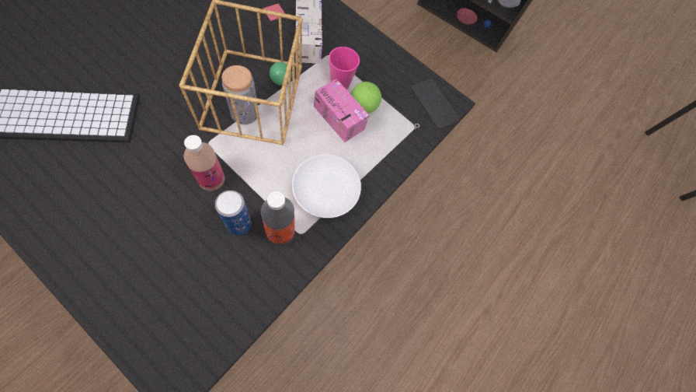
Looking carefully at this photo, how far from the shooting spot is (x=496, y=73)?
201.7 cm

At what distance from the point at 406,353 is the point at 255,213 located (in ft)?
3.019

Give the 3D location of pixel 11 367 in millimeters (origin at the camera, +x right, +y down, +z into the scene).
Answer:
(-1130, 575, 1241)

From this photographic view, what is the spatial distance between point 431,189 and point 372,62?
806 mm

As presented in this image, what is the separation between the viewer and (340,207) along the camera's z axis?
851 millimetres

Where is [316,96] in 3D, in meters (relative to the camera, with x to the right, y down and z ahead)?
(-0.077, -0.245, 0.907)

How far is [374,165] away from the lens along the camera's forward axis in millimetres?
916

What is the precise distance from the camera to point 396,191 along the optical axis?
1.670m

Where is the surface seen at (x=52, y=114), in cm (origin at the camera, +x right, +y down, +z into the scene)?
(-67.2, -18.5, 84.1)

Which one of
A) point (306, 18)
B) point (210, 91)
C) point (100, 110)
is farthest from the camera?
point (306, 18)

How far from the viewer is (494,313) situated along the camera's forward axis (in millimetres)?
1519

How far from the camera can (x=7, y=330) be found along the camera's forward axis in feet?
4.196

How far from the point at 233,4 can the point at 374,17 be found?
1400mm

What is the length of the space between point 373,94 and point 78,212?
705 mm

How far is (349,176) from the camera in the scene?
0.878 m

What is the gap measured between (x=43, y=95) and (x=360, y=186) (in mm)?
763

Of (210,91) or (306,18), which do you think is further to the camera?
(306,18)

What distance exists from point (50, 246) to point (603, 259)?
199.4cm

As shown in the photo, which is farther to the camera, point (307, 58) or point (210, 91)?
point (307, 58)

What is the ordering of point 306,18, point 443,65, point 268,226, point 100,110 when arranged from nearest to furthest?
point 268,226 → point 100,110 → point 306,18 → point 443,65

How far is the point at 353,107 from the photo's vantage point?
89.3 cm

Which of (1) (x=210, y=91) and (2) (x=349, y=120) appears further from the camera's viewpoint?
(2) (x=349, y=120)

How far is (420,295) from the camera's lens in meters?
1.508
